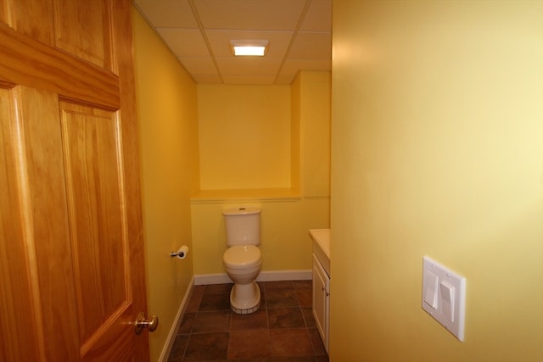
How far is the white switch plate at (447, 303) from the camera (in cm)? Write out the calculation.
Edge pixels: (425, 256), (463, 341)
Actual size ~ 19.9 cm
Apparent size = sqrt((463 - 425)**2 + (341 - 256)**2) = 93 px
Focal length ~ 250 px
Depth = focal length * actual size / apparent size = 250 * 19.9 / 93 = 53.5 cm
